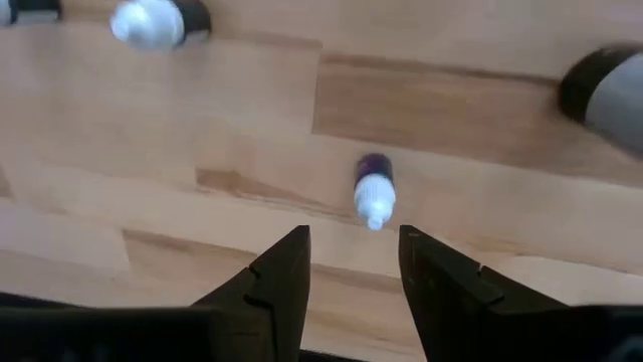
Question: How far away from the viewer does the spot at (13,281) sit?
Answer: around 25.9 cm

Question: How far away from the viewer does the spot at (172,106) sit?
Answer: around 16.4 cm

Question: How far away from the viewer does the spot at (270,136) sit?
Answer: around 16.5 cm

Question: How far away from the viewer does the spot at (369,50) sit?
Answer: around 13.9 cm

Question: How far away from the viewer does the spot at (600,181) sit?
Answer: around 15.4 cm

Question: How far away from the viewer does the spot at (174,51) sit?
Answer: around 15.0 cm

